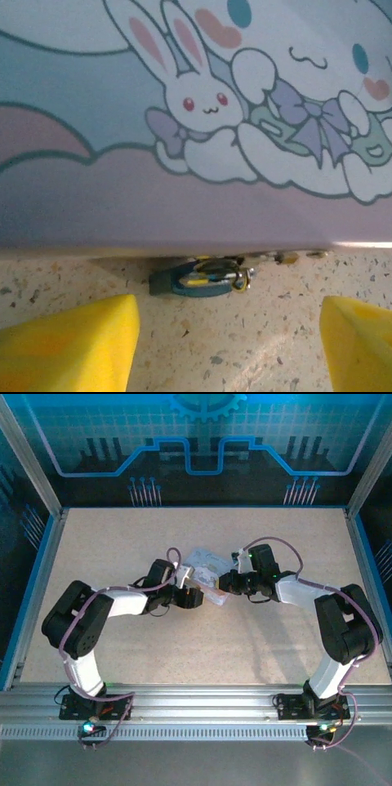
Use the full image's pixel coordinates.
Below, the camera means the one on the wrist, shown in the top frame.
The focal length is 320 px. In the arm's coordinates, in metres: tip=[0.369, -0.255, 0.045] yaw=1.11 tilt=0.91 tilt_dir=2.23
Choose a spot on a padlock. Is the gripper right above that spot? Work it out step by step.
Padlock: at (202, 278)
Spot straight below the gripper: (189, 309)
Gap right in the picture ≈ -0.012 m (as if seen from straight overhead; perspective puts the point's pixel right of the landing spot)
Gap up in the picture ≈ 0.009 m
Picture right, in the arm's axes = (cos(yaw), sin(yaw)) = (cos(1.11), sin(1.11)) = (0.445, 0.896)
Picture up, in the arm's axes = (-sin(yaw), cos(yaw)) = (-0.896, 0.445)
Move = gap right · picture right + gap up · picture up = -0.012 · (0.445, 0.896) + 0.009 · (-0.896, 0.445) = (-0.013, -0.007) m
Target = tip + move = (0.369, -0.255) + (-0.013, -0.007) = (0.356, -0.262) m
Distance to move = √((-0.013)² + (-0.007)²) = 0.015 m
Lined up (within 0.02 m)? 0.015 < 0.02, so yes
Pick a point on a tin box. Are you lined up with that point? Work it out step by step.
Tin box: at (86, 197)
Spot straight below the gripper: (189, 309)
Gap right in the picture ≈ -0.046 m
Gap up in the picture ≈ 0.015 m
Picture right, in the arm's axes = (cos(yaw), sin(yaw)) = (cos(1.11), sin(1.11)) = (0.445, 0.896)
Picture up, in the arm's axes = (-sin(yaw), cos(yaw)) = (-0.896, 0.445)
Move = gap right · picture right + gap up · picture up = -0.046 · (0.445, 0.896) + 0.015 · (-0.896, 0.445) = (-0.034, -0.035) m
Target = tip + move = (0.369, -0.255) + (-0.034, -0.035) = (0.335, -0.290) m
Distance to move = √((-0.034)² + (-0.035)²) = 0.049 m
Lined up (within 0.02 m)? 0.049 ≥ 0.02, so no
